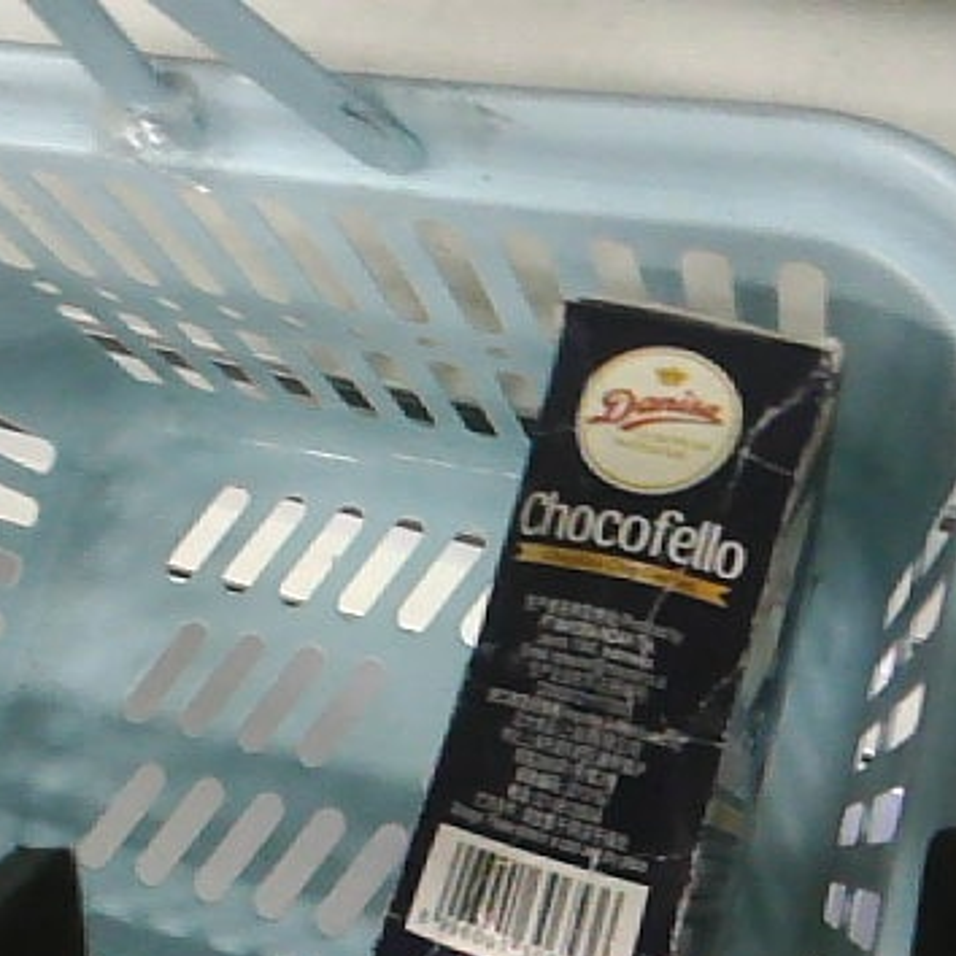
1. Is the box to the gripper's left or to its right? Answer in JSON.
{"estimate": "right"}
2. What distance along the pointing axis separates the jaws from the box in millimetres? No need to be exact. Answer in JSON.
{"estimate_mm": 57}
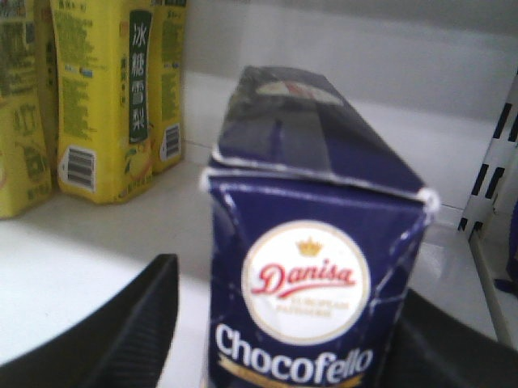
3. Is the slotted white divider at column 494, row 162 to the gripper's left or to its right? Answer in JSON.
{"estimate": "right"}
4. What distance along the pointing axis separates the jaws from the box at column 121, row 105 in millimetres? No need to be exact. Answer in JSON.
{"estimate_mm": 181}
